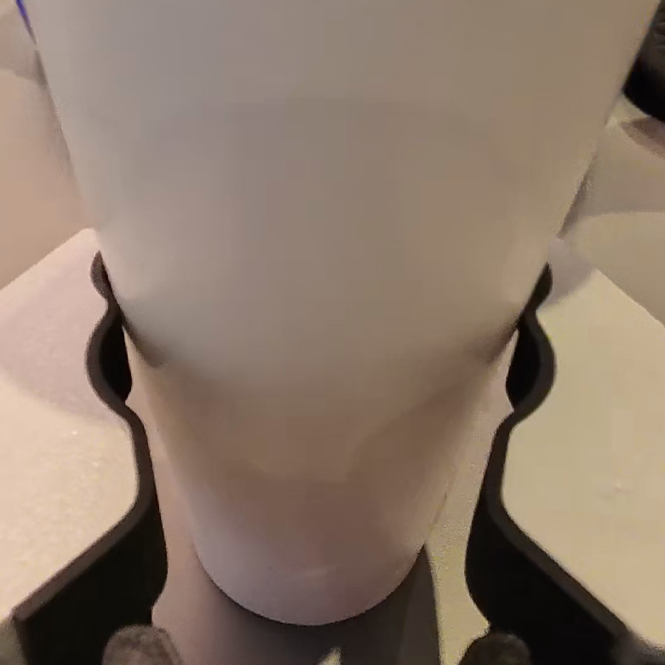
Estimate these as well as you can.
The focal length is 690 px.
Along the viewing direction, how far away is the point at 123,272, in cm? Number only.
8.8
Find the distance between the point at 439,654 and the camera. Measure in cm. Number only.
19.1
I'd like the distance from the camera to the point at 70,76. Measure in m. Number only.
0.063
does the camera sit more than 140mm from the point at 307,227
no
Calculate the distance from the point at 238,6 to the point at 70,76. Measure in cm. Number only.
2.3
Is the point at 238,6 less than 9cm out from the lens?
yes
